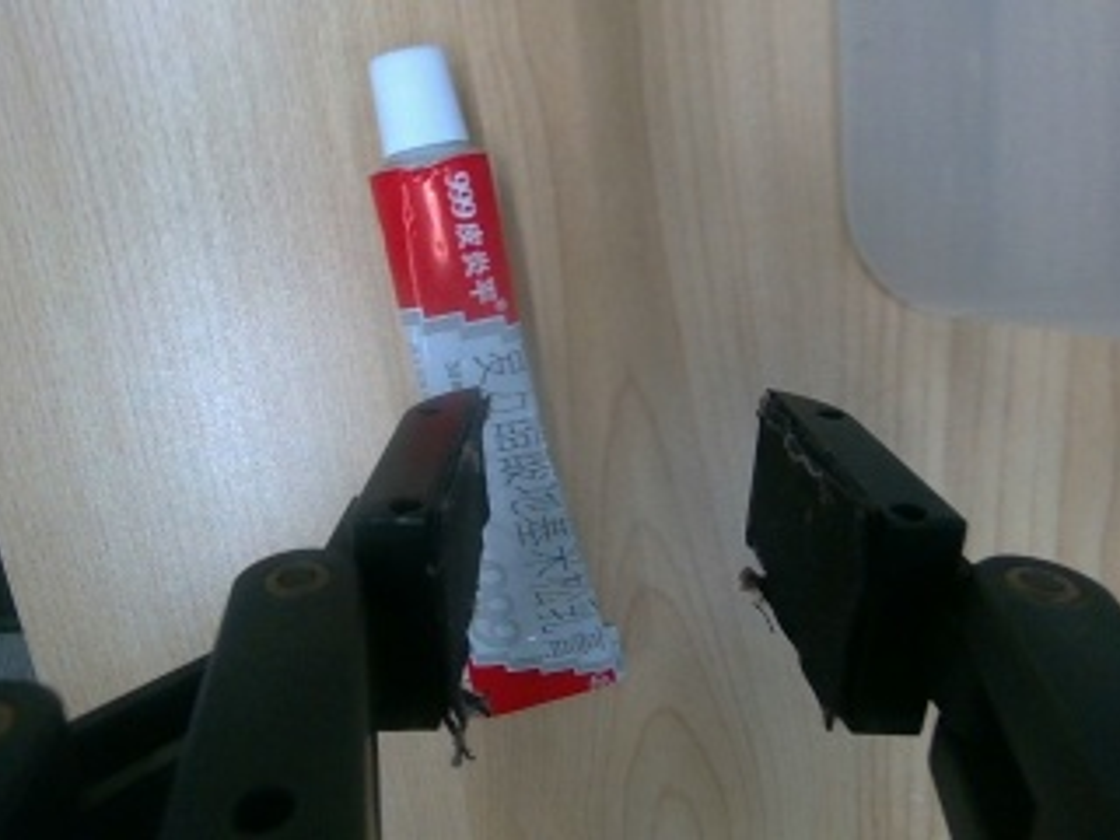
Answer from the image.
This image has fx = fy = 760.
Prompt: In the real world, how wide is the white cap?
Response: ~14mm

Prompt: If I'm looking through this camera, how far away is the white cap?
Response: ~126mm

